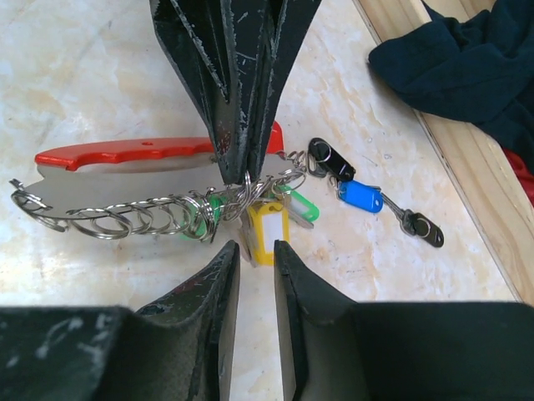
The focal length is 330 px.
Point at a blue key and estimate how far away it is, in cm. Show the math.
Location: (360, 195)
Edge pixels: (356, 207), (364, 183)
Apparent size = √((364 - 356)² + (207 - 183)²) = 25 px
Physical size ≈ 2.3 cm
Distance = focal length · physical size / apparent size = 330 · 2.3 / 25 = 30.4 cm
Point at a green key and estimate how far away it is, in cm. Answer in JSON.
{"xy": [300, 205], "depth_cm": 23.3}
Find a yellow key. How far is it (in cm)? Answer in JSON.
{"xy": [267, 231], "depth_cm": 20.8}
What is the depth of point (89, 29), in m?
0.22
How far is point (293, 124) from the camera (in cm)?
27.5
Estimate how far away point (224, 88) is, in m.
0.13
